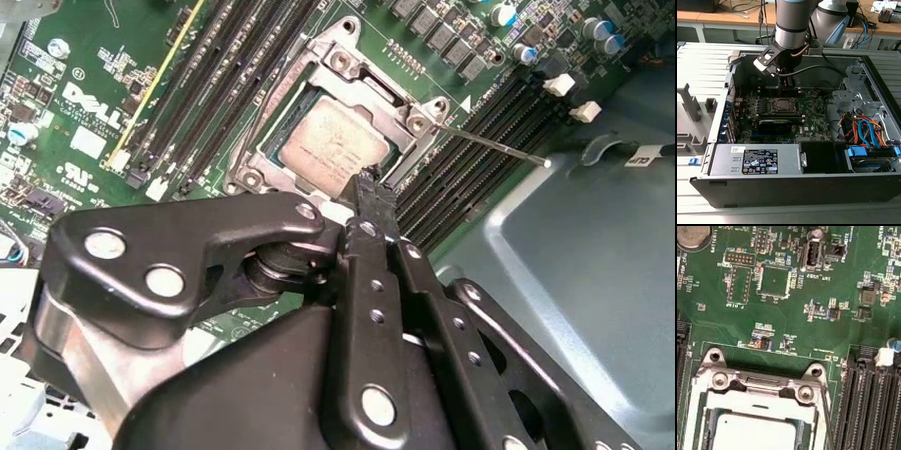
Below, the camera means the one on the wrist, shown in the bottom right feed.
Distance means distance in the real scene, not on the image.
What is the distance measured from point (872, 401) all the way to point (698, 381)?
93 millimetres

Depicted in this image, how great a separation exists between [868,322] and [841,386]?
0.037 m

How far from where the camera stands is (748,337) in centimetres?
21.3

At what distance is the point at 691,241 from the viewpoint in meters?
0.202

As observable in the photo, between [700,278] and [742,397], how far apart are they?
6.9 centimetres

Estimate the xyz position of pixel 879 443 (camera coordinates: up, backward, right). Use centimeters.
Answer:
(-5.6, -21.9, 4.7)

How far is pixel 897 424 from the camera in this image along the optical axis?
221mm

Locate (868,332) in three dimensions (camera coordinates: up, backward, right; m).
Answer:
(0.003, -0.221, 0.042)

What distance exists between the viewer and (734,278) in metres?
0.211

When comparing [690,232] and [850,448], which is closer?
[690,232]

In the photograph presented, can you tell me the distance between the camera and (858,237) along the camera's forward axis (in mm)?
219

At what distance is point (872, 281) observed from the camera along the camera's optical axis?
22.0 centimetres

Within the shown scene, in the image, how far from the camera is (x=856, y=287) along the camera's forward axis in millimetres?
220

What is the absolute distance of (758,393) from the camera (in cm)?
20.9

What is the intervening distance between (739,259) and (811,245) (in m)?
0.039

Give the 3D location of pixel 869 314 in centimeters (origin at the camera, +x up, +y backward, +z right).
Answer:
(1.3, -21.9, 4.2)

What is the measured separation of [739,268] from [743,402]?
72mm

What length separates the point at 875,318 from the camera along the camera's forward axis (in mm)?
222
